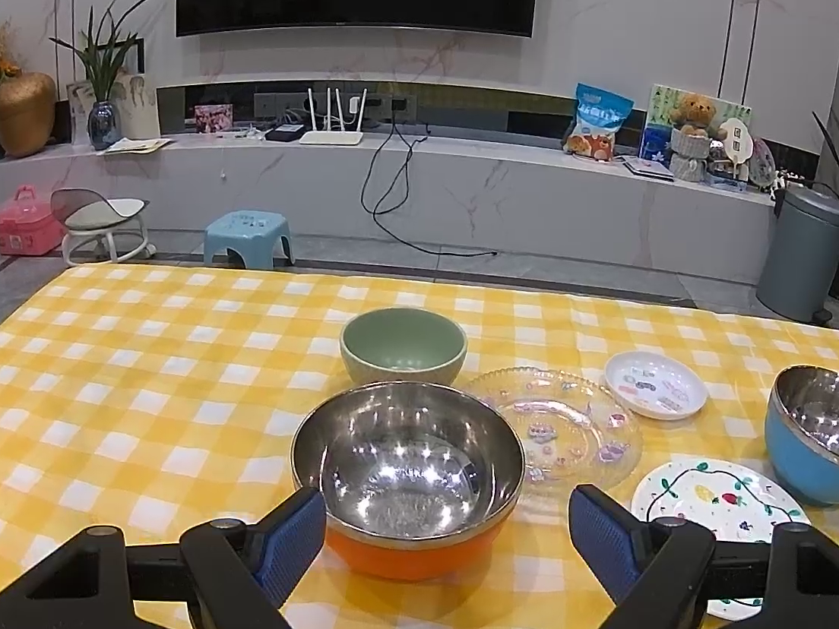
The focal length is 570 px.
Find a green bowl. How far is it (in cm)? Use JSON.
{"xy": [398, 342], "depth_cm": 45.9}
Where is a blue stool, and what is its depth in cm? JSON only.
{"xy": [246, 232], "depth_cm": 139.4}
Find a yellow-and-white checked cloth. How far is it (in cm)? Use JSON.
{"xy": [145, 400], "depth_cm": 41.6}
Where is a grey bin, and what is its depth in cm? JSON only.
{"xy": [812, 229], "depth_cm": 139.6}
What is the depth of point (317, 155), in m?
1.615
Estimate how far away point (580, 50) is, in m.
1.603
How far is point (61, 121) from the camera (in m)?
1.765
